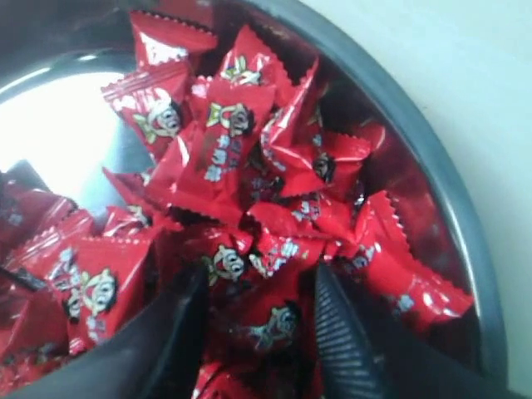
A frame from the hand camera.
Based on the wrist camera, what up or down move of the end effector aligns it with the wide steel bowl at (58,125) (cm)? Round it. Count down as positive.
-4
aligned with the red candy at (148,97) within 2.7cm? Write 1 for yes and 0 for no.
0
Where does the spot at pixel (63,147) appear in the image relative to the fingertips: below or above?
above
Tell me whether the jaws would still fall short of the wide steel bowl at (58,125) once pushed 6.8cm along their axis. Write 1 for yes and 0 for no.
0
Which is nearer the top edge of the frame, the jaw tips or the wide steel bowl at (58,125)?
the wide steel bowl at (58,125)
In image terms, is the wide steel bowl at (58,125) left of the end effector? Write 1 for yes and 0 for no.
1
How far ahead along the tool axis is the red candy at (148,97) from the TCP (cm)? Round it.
3
